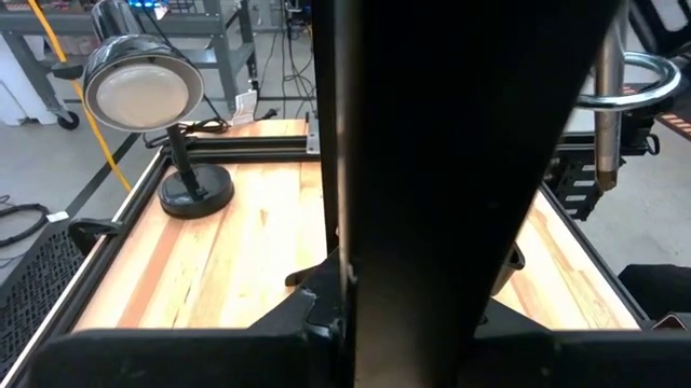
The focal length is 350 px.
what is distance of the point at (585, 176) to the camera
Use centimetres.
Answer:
72.5 centimetres
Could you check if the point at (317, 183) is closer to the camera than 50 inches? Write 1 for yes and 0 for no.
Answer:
1
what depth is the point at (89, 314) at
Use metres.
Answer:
0.471 metres
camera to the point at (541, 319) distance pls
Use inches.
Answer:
17.5 inches
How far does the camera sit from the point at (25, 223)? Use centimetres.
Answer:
186.0 centimetres
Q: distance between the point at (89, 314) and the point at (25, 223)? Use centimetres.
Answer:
196.2 centimetres
